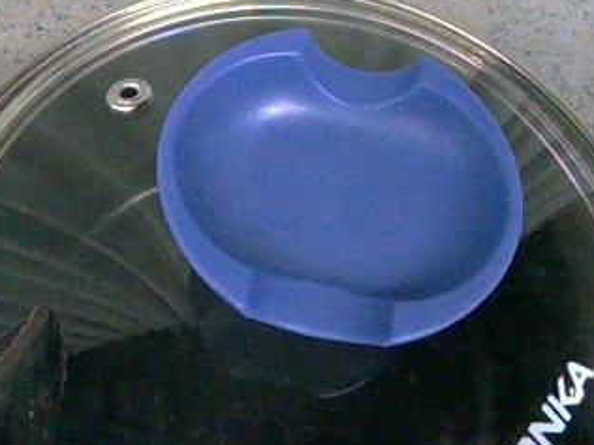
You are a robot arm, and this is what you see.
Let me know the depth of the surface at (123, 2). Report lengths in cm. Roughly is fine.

It's 30 centimeters away.

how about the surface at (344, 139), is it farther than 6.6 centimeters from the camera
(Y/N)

Y.

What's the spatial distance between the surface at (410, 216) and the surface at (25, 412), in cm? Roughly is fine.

Around 7 centimeters, point to point.

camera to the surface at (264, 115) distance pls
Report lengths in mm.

Approximately 133 millimeters.

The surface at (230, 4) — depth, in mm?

About 195 millimeters.

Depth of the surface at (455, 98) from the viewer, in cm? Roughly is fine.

I'd say 13 centimeters.

